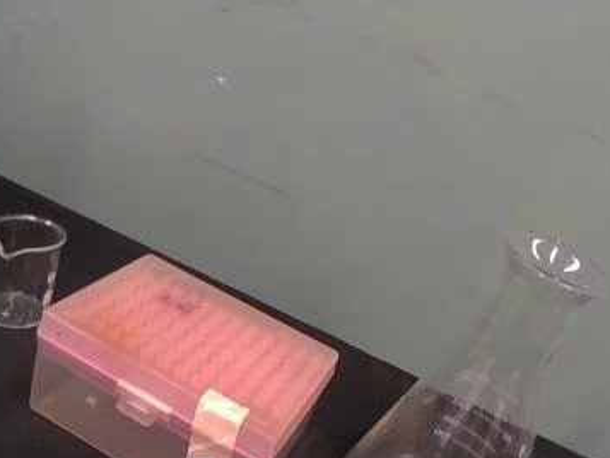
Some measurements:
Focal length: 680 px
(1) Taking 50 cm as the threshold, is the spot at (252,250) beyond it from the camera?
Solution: yes
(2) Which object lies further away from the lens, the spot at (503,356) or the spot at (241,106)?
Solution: spot at (241,106)
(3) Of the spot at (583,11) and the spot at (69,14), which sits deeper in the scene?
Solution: spot at (69,14)
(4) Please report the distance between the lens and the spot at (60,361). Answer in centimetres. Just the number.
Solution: 28.8
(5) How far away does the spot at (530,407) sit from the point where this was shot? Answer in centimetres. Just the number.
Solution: 27.0
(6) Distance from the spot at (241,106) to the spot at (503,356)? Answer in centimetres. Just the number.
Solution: 48.8
